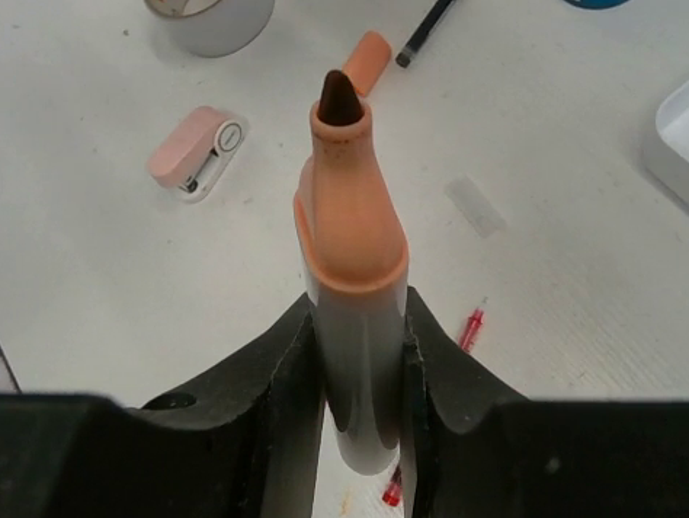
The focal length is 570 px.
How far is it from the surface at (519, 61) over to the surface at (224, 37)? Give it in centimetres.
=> about 21 cm
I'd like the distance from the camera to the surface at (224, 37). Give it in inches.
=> about 16 in
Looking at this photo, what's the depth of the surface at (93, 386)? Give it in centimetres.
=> about 39 cm
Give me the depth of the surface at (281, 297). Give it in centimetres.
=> about 37 cm
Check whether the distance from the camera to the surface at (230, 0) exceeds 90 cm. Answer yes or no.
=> no
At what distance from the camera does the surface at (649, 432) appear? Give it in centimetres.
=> about 3 cm
